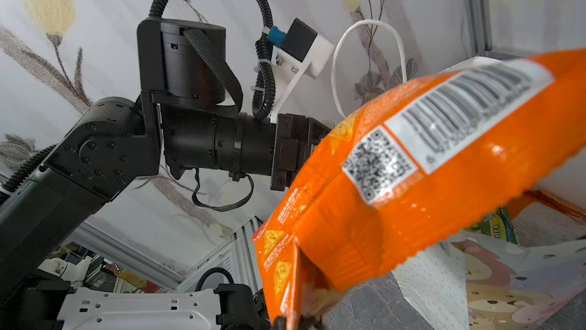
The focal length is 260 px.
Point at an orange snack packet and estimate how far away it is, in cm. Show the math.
Position in the image: (385, 189)
Endpoints: (388, 91), (477, 219)
Span in pixels = √((477 - 388)² + (219 - 91)²) = 156 px
Real span ≈ 4.3 cm
Distance from the camera = focal length · real span / span in pixels = 260 · 4.3 / 156 = 7.2 cm
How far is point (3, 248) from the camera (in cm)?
23.6
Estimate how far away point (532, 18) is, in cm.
54.9
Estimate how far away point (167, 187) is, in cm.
63.4
